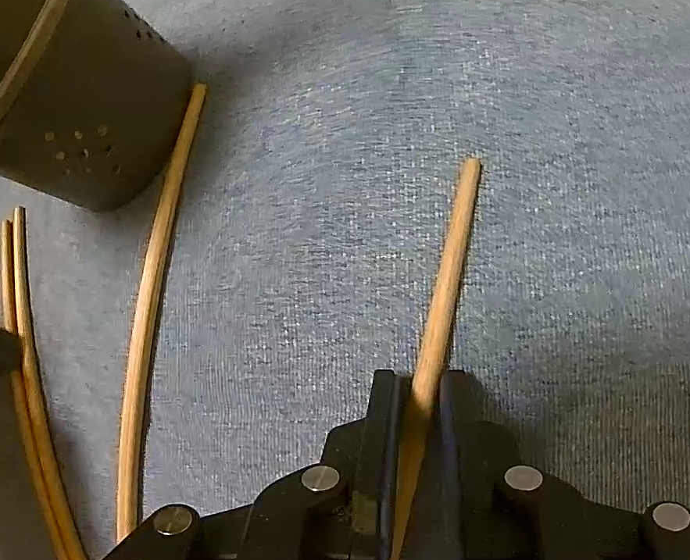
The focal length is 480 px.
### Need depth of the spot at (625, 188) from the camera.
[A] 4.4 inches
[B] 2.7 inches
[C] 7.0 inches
A

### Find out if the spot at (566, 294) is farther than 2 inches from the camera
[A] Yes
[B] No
A

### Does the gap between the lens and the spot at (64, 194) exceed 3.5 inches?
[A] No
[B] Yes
B

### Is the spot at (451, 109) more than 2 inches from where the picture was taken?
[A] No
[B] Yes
B

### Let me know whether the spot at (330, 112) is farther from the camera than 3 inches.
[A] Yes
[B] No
A

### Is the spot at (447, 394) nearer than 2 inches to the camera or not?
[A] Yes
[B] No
B

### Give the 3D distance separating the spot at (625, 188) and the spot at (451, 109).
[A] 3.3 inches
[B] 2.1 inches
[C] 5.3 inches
B

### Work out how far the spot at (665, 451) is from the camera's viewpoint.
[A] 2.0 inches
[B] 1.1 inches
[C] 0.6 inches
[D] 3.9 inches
D

